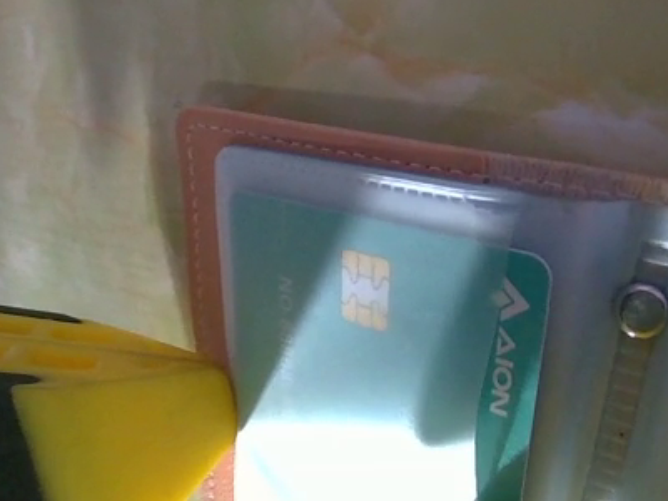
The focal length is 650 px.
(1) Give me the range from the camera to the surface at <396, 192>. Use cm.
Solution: approximately 9.2 centimeters
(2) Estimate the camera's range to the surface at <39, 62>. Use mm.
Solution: approximately 148 millimeters
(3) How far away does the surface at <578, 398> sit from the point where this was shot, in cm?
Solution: approximately 8.4 centimeters
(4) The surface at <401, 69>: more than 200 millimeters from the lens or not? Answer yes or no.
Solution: no
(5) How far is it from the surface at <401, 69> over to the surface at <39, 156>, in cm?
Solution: approximately 10.0 centimeters
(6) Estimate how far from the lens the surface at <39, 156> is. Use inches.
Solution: approximately 6.1 inches
